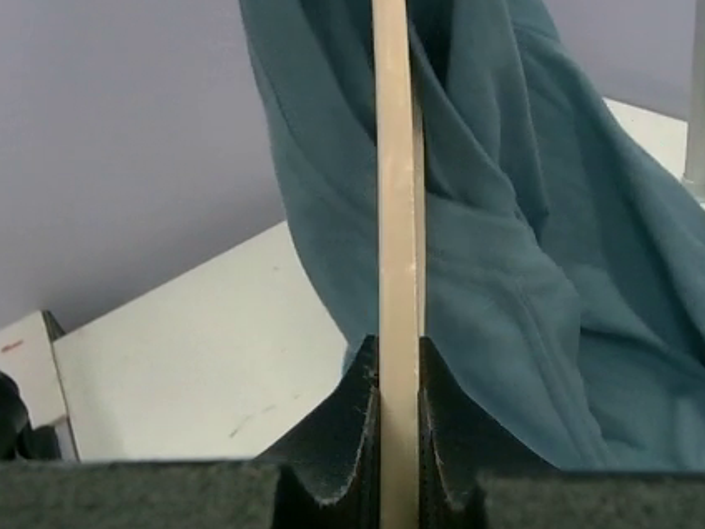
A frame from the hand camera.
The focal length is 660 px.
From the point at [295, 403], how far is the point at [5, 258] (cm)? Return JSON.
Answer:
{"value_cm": 37.3}
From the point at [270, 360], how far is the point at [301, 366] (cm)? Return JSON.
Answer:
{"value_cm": 3.4}
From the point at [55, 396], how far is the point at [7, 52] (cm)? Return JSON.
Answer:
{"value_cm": 32.0}
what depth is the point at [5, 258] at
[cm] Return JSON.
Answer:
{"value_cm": 70.2}
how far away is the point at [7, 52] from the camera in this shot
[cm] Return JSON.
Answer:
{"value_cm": 62.4}
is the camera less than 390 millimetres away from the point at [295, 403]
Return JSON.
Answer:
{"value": false}
